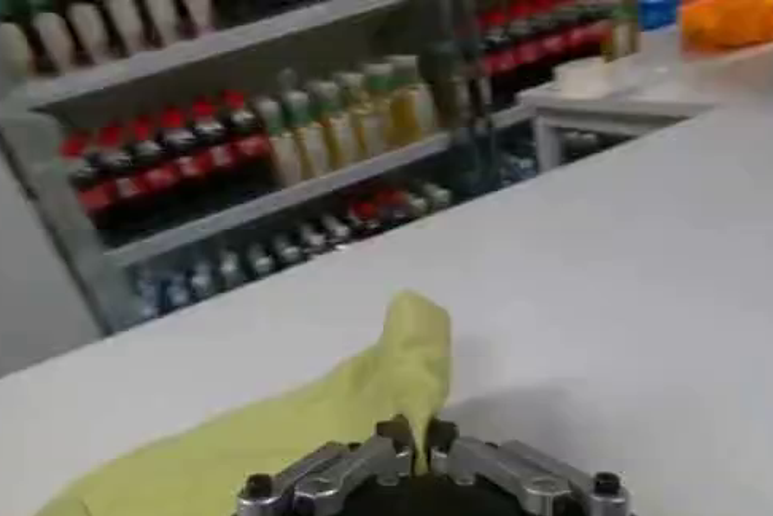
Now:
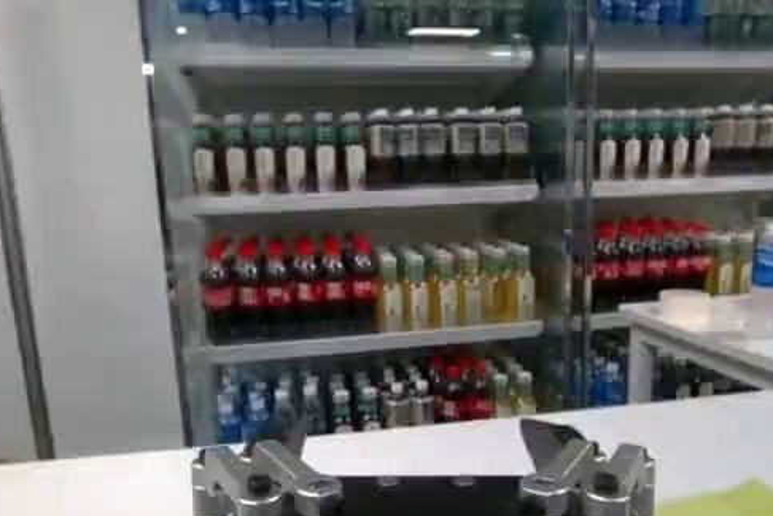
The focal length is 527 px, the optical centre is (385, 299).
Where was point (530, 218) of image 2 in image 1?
[413, 26]
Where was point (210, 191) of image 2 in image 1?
[37, 75]
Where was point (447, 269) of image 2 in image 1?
[336, 102]
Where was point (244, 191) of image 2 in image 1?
[76, 66]
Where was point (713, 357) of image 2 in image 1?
[617, 121]
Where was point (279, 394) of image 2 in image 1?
[198, 280]
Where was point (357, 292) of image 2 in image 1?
[246, 151]
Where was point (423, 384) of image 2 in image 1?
[344, 230]
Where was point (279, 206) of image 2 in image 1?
[125, 74]
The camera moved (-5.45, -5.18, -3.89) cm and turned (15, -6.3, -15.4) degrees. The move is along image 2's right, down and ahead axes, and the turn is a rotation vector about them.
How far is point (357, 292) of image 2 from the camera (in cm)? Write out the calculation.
Same point in image 1: (246, 151)
Lens distortion: small
Corrected for the turn = (246, 151) rotated by (-15, 6.3, 15.4) degrees = (334, 271)
Shift in x = 334 - 357 = -23 px
Pixels from centre = 334 - 385 = -51 px
Depth = (focal length × move right - pixels from centre × move ahead) / shift = (527 × (-5.45) - (-51) × (-3.89)) / (-23) = (-2872.15 - 198.39) / (-23) = -3070.54 / (-23) = 133.5 cm
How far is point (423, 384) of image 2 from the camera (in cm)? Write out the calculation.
Same point in image 1: (344, 230)
Lens distortion: small
Corrected for the turn = (344, 230) rotated by (-15, 6.3, 15.4) degrees = (403, 367)
Shift in x = 403 - 423 = -20 px
Pixels from centre = 403 - 385 = 18 px
Depth = (focal length × move right - pixels from centre × move ahead) / shift = (527 × (-5.45) - 18 × (-3.89)) / (-20) = (-2872.15 - (-70.02)) / (-20) = -2802.13 / (-20) = 140.1 cm
